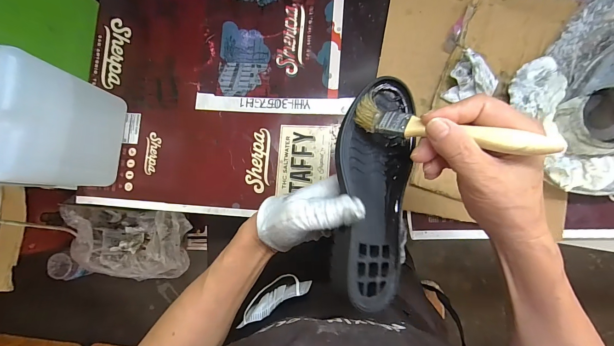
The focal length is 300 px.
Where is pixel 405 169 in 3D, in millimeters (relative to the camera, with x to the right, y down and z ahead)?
(90, -3, 278)

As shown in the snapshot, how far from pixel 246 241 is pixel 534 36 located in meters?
0.446

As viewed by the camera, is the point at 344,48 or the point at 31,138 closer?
the point at 31,138

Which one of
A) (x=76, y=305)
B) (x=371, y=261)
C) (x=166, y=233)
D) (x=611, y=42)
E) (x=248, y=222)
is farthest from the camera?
(x=76, y=305)

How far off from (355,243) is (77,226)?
1.102 metres

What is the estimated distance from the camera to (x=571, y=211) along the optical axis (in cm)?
38.7

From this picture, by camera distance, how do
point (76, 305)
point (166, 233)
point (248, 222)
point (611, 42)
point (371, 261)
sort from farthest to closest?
point (76, 305)
point (166, 233)
point (611, 42)
point (248, 222)
point (371, 261)

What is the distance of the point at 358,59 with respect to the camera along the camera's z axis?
0.417 m

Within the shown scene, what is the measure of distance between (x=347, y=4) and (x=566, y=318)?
43.1 cm

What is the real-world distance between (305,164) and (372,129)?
0.173 metres

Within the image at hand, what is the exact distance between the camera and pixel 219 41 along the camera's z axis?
0.451m

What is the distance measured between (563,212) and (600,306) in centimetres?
116.8

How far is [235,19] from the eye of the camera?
45.0cm

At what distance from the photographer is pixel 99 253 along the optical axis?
3.295ft

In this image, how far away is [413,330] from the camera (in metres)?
0.257

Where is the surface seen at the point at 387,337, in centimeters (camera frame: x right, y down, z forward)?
(5.8, 12.0, 22.0)

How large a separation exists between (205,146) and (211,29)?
17.7 cm

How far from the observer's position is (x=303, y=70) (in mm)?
432

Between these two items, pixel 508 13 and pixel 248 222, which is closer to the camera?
pixel 248 222

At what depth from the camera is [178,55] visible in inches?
17.77

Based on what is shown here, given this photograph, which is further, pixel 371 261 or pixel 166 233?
pixel 166 233

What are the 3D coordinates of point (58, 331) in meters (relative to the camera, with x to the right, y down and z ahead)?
(-1.112, 0.707, 1.353)

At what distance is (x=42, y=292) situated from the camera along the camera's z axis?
1331 mm
